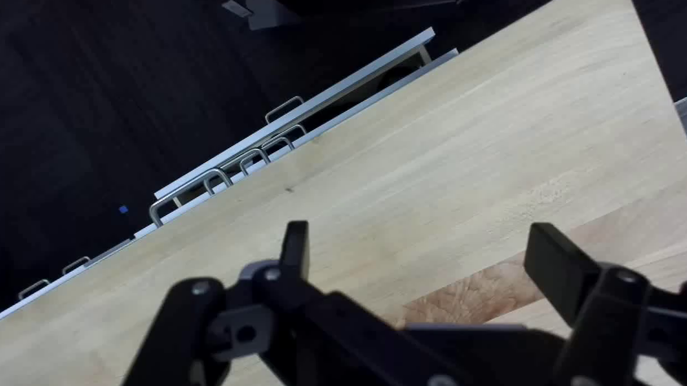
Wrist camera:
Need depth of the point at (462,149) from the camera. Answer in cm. 29.4
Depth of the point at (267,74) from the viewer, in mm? 1182
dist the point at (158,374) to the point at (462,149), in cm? 25.6
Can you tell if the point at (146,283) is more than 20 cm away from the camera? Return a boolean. true
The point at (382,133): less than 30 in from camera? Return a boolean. true
